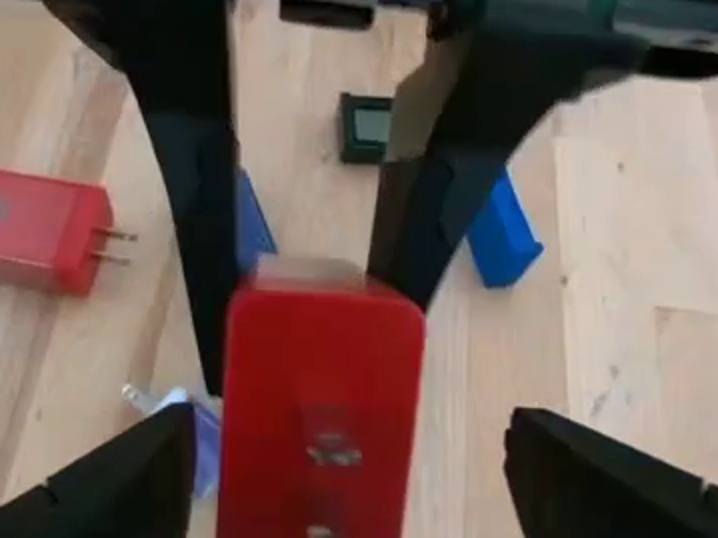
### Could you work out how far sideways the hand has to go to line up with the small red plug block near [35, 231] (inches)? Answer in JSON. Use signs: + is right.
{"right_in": -4.6}

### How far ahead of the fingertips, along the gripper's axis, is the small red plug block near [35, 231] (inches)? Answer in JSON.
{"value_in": 6.8}

